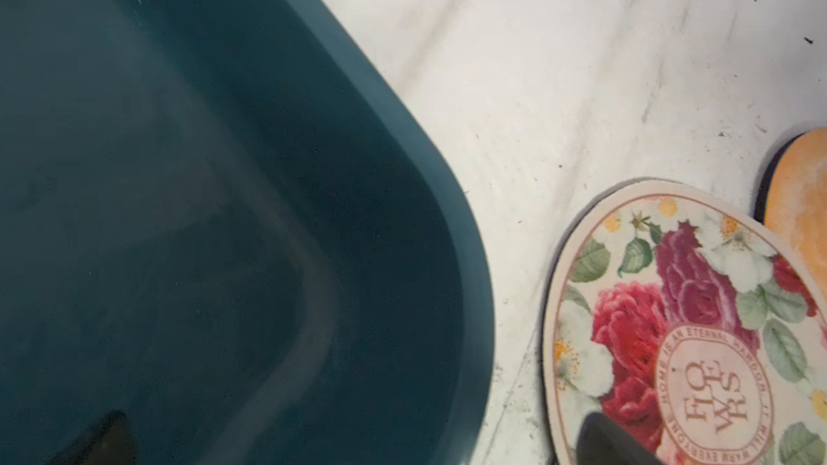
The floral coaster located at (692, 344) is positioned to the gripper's right.
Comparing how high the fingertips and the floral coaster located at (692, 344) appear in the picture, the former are lower.
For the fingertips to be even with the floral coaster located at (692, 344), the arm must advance 9 cm.
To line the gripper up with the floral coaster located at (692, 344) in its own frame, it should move 15 cm to the right and 6 cm down.
